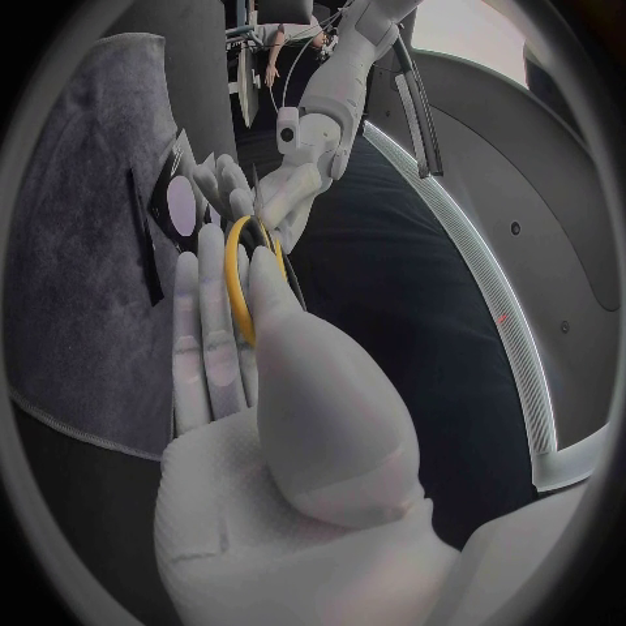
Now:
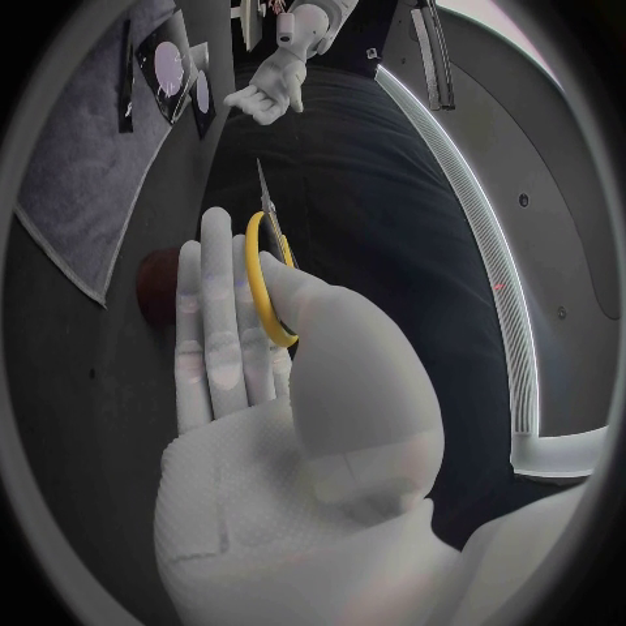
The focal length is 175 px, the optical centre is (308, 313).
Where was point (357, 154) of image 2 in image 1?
[356, 222]
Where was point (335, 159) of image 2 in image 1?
[336, 232]
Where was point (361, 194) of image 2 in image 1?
[363, 265]
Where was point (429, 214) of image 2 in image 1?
[428, 267]
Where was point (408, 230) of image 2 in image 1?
[410, 290]
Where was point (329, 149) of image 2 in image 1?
[329, 222]
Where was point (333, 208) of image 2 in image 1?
[338, 284]
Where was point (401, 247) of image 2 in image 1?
[404, 309]
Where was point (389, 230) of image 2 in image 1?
[392, 295]
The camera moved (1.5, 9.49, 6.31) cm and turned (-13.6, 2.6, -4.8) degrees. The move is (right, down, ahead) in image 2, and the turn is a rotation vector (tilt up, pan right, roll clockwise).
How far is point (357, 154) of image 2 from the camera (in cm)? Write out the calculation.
In image 1: (356, 222)
Lens distortion: too large to triangulate
Depth ≈ 93.0 cm
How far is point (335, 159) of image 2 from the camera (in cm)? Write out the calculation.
In image 1: (336, 232)
Lens distortion: too large to triangulate
Depth ≈ 87.9 cm
